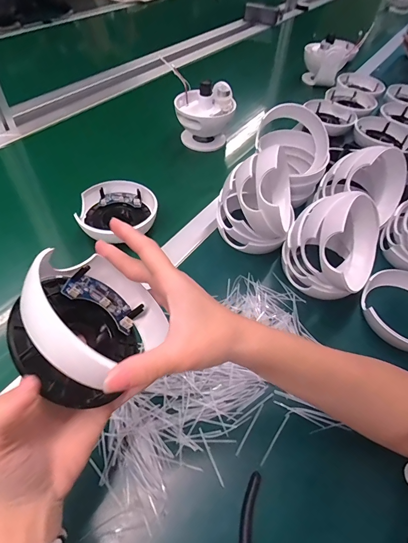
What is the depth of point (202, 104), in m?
0.585
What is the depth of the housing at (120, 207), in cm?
48.3
